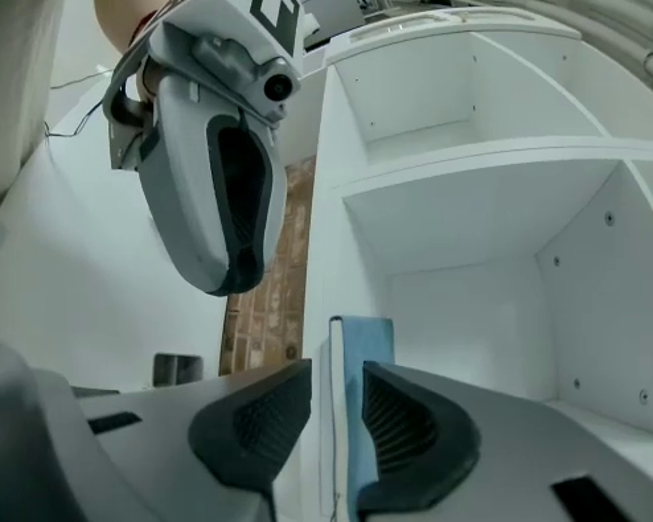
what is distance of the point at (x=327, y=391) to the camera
The estimated depth of the point at (x=327, y=391) from the camera is 0.125 m.

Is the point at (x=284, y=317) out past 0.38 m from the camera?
yep

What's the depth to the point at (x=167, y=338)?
The distance between the lens and the point at (x=167, y=338) is 0.390 m.

